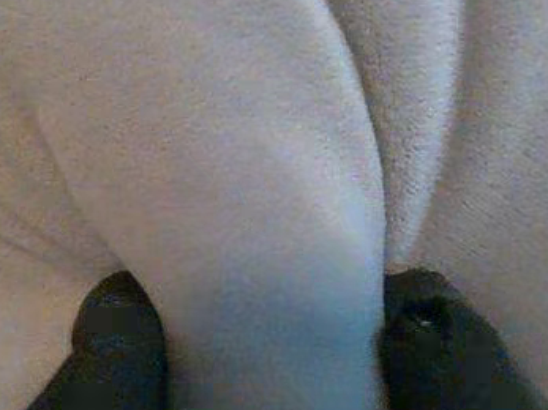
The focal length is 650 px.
Point [120, 82] appears at a camera distance of 75 mm.
Taking depth into account, point [196, 117] and point [201, 215] are 11 mm apart.
From where the picture was taken, point [174, 126] is about 74 mm away.
A string stretched from point [406, 59] to point [120, 82] would measure 35 mm.
The z-distance from the camera to point [196, 117] is 74 mm.
The z-distance from the camera to point [60, 8] is 75 mm.
The z-distance from the camera to point [406, 59] is 82 mm.
The camera depth at point [517, 232] is 90 mm.
